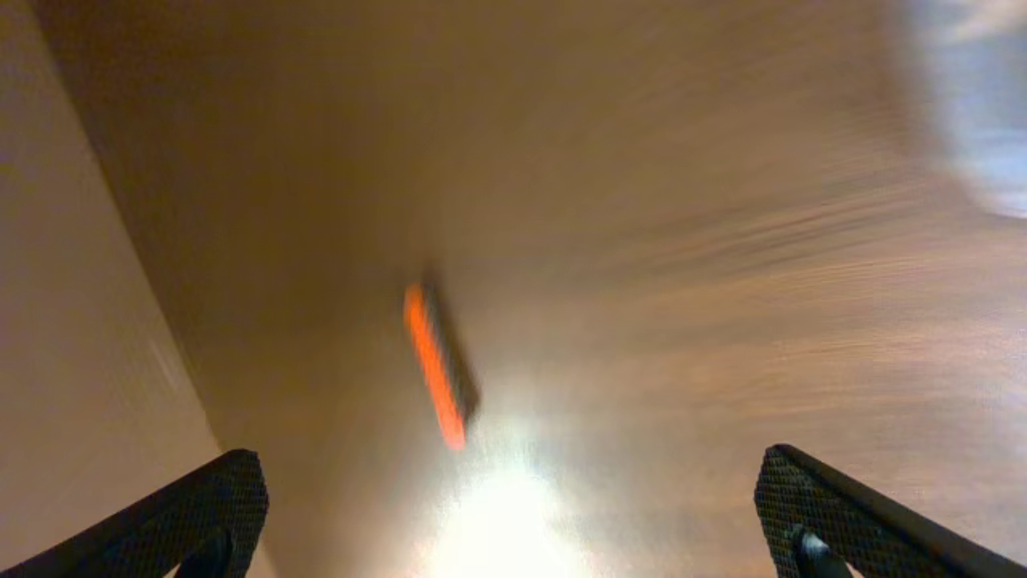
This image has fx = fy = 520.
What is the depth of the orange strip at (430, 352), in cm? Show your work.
True size ≈ 14.3 cm
Edges: (409, 287), (461, 448)
Size in pixels = sqrt((461 - 409)^2 + (448 - 287)^2) = 169 px
Distance from the camera = focal length * true size / size in pixels = 520 * 14.3 / 169 = 44.0 cm
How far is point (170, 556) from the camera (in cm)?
7.1
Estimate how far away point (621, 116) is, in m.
0.322
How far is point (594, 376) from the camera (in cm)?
38.1
